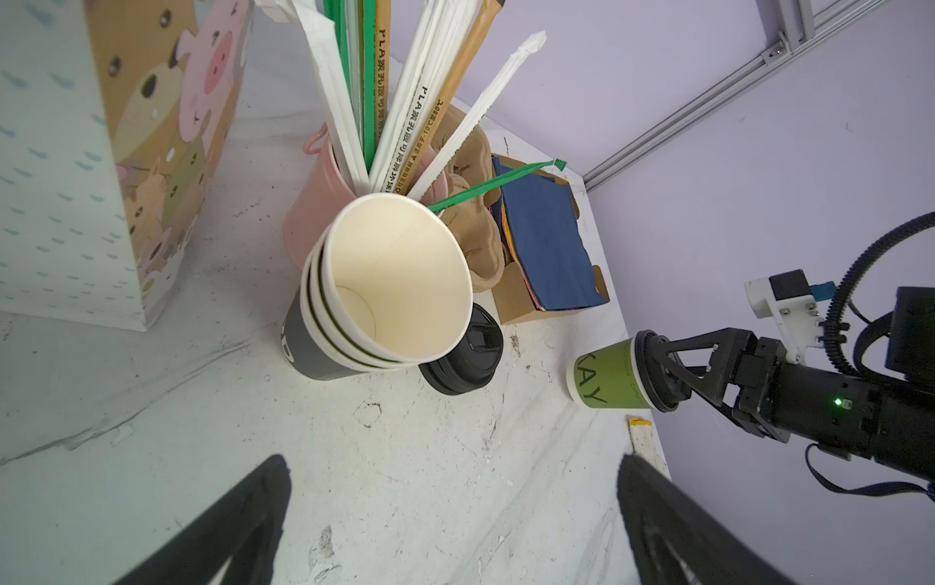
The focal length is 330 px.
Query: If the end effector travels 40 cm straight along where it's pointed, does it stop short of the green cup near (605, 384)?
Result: No
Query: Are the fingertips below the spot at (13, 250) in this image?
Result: Yes
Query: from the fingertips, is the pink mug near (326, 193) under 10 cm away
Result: No
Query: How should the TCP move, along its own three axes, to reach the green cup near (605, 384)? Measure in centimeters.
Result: Right by 18.0 cm, then down by 19.4 cm, then forward by 24.9 cm
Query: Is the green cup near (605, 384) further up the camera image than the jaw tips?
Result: Yes
